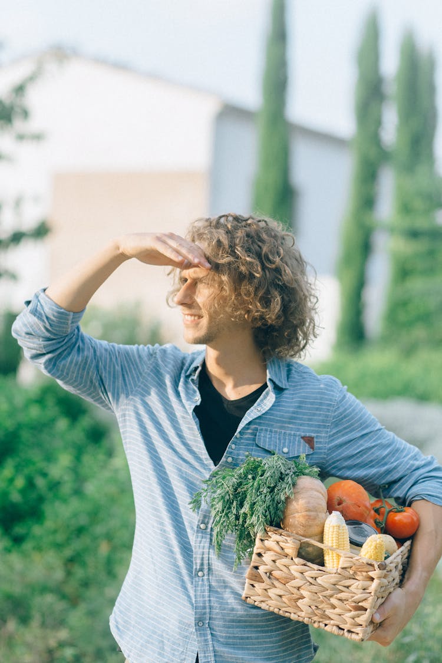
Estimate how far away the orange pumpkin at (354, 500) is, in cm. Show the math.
Edges: (327, 504), (371, 504)
True span ≈ 12.9 cm
Span in pixels = 371 − 327 = 44 px
Focal length ≈ 760 px
Distance from the camera = focal length × true span ÷ span in pixels = 760 × 12.9 ÷ 44 = 222.8 cm
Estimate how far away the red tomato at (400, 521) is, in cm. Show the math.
Edges: (385, 523), (419, 523)
True span ≈ 10.3 cm
Span in pixels = 419 − 385 = 34 px
Distance from the camera = focal length × true span ÷ span in pixels = 760 × 10.3 ÷ 34 = 230.2 cm
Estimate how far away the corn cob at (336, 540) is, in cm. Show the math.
Edges: (336, 511), (335, 569)
True span ≈ 15.4 cm
Span in pixels = √((336 − 335)² + (569 − 511)²) = 58 px
Distance from the camera = focal length × true span ÷ span in pixels = 760 × 15.4 ÷ 58 = 201.8 cm
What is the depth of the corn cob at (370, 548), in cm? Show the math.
Edges: (377, 534), (377, 561)
True span ≈ 7.3 cm
Span in pixels = 561 − 534 = 27 px
Distance from the camera = focal length × true span ÷ span in pixels = 760 × 7.3 ÷ 27 = 205.5 cm
